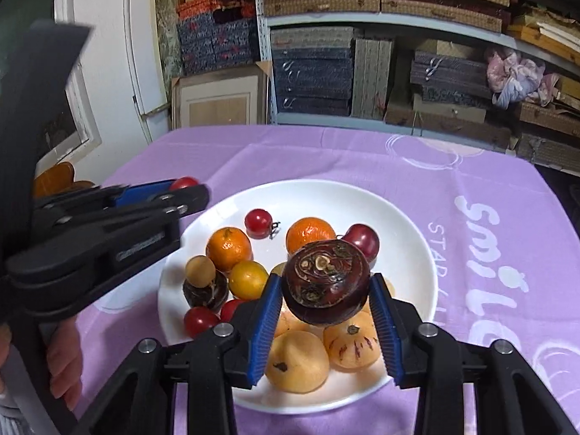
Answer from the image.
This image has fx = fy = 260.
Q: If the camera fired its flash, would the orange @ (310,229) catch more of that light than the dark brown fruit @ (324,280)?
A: No
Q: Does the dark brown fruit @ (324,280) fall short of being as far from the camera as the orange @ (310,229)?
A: Yes
